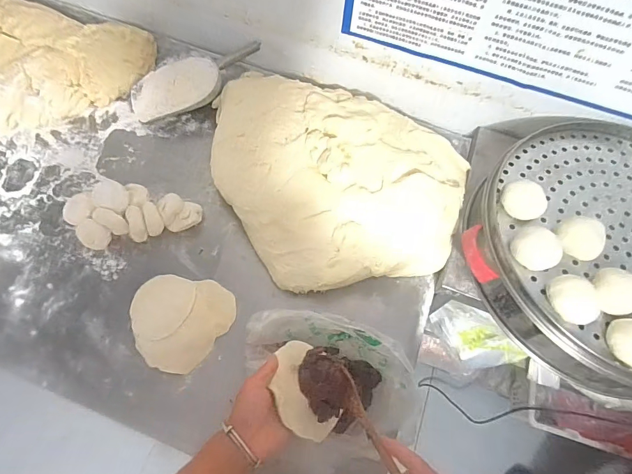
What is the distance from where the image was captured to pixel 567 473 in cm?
146.5

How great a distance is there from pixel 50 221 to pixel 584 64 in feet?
3.343

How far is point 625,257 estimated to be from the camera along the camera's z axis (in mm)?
623

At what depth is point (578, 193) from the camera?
0.674m

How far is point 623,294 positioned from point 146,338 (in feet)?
2.467

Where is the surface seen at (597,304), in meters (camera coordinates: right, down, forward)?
(0.424, 0.102, 0.565)

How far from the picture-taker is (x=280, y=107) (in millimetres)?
748

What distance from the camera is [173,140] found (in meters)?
0.814

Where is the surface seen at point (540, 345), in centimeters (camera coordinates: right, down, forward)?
(39.3, 19.0, 65.5)

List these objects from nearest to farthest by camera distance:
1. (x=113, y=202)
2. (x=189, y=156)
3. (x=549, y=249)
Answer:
(x=549, y=249), (x=113, y=202), (x=189, y=156)

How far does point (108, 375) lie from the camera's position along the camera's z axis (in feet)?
1.933

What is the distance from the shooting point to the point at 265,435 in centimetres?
42.3

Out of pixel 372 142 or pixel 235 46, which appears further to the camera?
pixel 235 46

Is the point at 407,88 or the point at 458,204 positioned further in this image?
the point at 407,88

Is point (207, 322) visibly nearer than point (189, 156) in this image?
Yes

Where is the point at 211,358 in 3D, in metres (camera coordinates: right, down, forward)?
(-0.174, 0.202, 0.623)

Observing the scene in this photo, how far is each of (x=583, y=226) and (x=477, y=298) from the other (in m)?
0.205

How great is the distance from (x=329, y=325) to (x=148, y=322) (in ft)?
1.026

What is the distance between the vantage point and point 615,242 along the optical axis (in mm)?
636

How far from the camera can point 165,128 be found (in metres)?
0.825

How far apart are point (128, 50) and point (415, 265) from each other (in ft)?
2.545

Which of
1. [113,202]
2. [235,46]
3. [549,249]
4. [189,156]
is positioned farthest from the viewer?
[235,46]

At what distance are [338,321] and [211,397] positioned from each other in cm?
23.5
